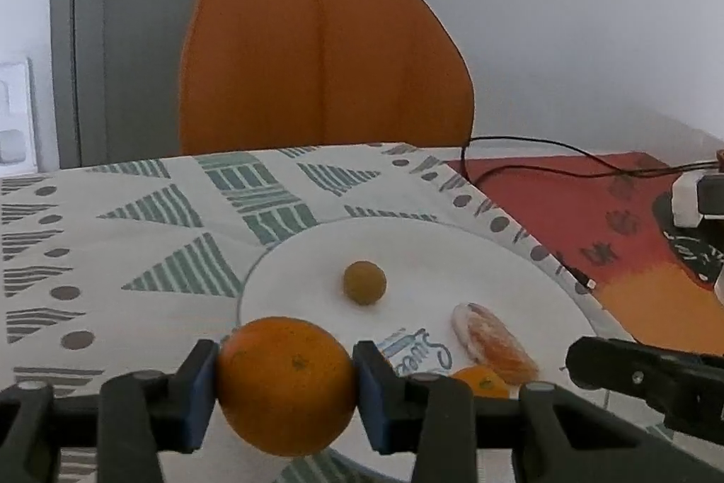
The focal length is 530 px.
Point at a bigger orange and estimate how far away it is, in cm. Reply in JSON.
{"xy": [284, 376], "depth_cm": 12.8}
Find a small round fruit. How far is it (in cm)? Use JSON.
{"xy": [362, 280], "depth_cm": 32.1}
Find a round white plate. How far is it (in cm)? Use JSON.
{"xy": [433, 264], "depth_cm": 34.5}
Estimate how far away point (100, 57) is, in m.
1.495
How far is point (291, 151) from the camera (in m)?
0.518
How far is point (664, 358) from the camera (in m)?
0.154
